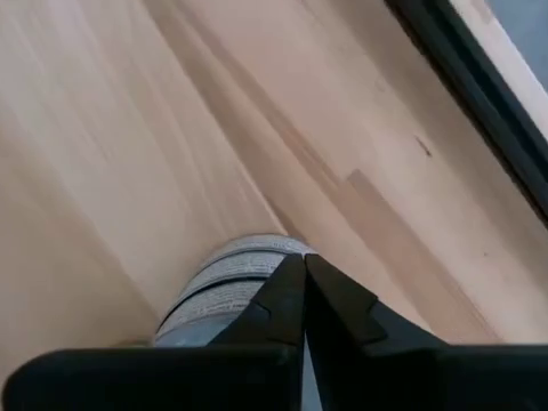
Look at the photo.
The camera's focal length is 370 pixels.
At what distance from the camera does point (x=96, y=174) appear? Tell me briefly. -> Roughly 19.4 cm from the viewpoint.
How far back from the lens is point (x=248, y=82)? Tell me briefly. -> Maybe 22.5 cm.
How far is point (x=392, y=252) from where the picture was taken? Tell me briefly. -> 23.9 cm or so.
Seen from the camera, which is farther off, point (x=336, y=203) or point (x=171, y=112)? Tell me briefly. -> Point (x=336, y=203) sits farther back.
